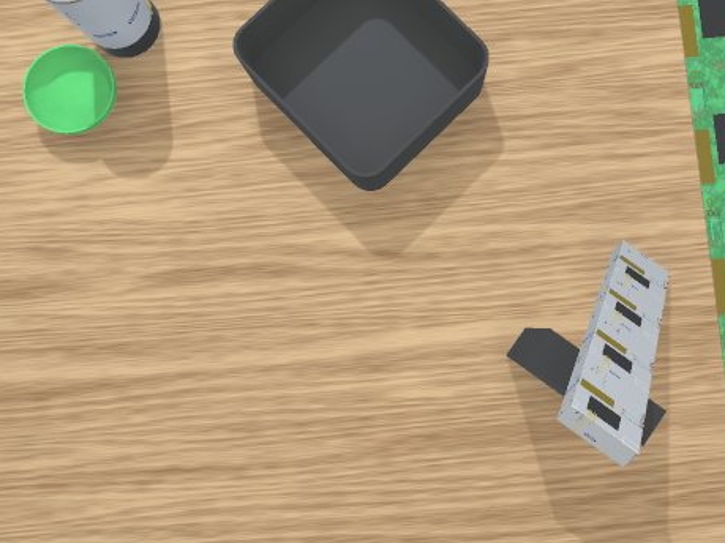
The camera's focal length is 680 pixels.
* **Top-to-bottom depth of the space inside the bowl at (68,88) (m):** 0.018
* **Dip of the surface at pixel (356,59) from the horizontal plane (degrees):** 0
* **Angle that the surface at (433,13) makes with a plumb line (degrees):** 1
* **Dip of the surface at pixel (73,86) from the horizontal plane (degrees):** 0
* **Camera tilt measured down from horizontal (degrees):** 83
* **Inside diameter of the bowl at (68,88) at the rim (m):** 0.081
